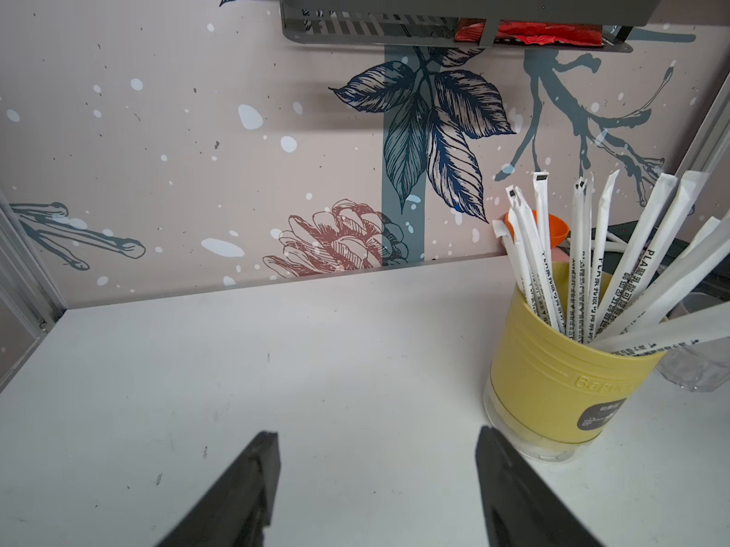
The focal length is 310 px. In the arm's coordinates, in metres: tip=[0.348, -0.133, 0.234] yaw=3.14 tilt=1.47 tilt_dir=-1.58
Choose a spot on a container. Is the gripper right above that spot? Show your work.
Container: pixel (557, 378)
Spot straight below the gripper: below the image
Offset right in the image ~ 0.145 m
Offset up in the image ~ 0.105 m
Image right, in the arm's axes = (cos(yaw), sin(yaw)) = (cos(3.14), sin(3.14)) = (-1.000, 0.002)
Image up, in the arm's axes = (-sin(yaw), cos(yaw)) = (-0.002, -1.000)
Move = offset right * image right + offset up * image up = 0.145 * (-1.000, 0.002) + 0.105 * (-0.002, -1.000) = (-0.145, -0.105) m
New position = tip + move = (0.348, -0.133) + (-0.145, -0.105) = (0.203, -0.238) m
Length of the move = sqrt((-0.145)**2 + (-0.105)**2) = 0.179 m
Lined up (within 0.02 m)? 0.179 >= 0.02, so no
